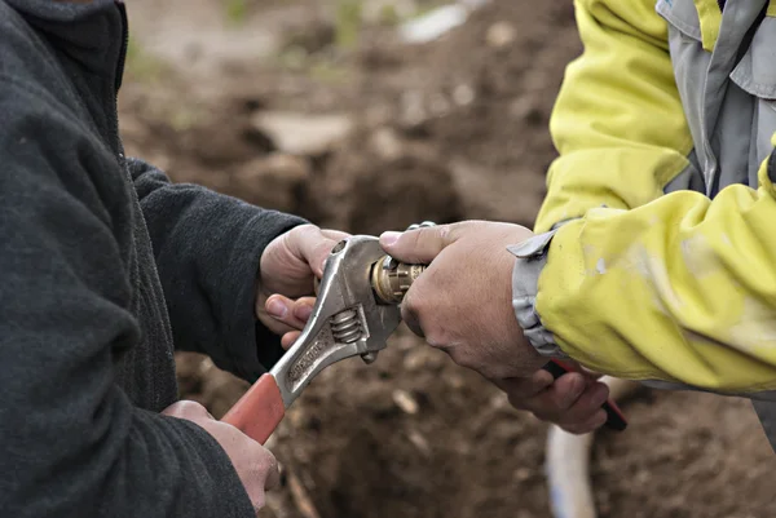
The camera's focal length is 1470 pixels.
(1) Determine whether the brass pipe fitting seen at (x=393, y=279) is narrower than 8 centimetres.
Solution: Yep.
(2) Estimate how far the brass pipe fitting seen at (x=393, y=279) lies from the jacket cuff seen at (x=529, y=292) in the physical scene. Give it in cm. Just the number.
Solution: 12.0
